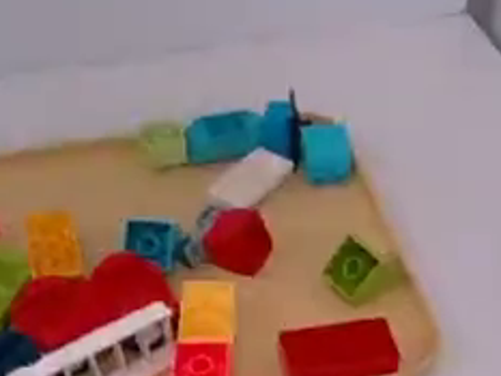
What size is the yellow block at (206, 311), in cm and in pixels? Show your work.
Physical span: about 3.2 cm
Endpoints: (181, 311), (235, 311)
Span in the image = 235 - 181 = 54 px
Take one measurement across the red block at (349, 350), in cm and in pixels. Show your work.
Physical span: about 6.4 cm
Endpoints: (283, 361), (394, 344)
Span in the image = sqrt((394 - 283)^2 + (361 - 344)^2) = 112 px
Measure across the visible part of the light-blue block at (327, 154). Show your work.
Physical span: about 4.3 cm
Endpoints: (327, 123), (327, 183)
Span in the image = 183 - 123 = 60 px
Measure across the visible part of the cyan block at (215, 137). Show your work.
Physical span: about 5.3 cm
Endpoints: (188, 140), (258, 133)
Span in the image = sqrt((258 - 188)^2 + (140 - 133)^2) = 70 px
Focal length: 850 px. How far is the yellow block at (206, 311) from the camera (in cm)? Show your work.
Distance from the camera = focal length * physical span / span in the image = 850 * 3.2 / 54 = 50.4 cm
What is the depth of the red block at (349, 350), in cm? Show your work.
Distance from the camera = focal length * physical span / span in the image = 850 * 6.4 / 112 = 48.6 cm
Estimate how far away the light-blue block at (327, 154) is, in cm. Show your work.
Distance from the camera = focal length * physical span / span in the image = 850 * 4.3 / 60 = 60.9 cm
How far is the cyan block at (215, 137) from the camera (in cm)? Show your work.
Distance from the camera = focal length * physical span / span in the image = 850 * 5.3 / 70 = 64.4 cm
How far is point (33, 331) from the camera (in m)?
0.491
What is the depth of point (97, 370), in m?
0.479
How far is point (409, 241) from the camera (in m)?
0.575
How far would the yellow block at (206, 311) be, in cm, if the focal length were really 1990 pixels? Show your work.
Distance from the camera = focal length * physical span / span in the image = 1990 * 3.2 / 54 = 117.9 cm
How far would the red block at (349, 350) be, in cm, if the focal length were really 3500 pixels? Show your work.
Distance from the camera = focal length * physical span / span in the image = 3500 * 6.4 / 112 = 200.0 cm
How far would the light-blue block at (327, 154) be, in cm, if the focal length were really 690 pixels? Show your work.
Distance from the camera = focal length * physical span / span in the image = 690 * 4.3 / 60 = 49.5 cm
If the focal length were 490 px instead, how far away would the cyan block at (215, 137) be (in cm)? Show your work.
Distance from the camera = focal length * physical span / span in the image = 490 * 5.3 / 70 = 37.1 cm
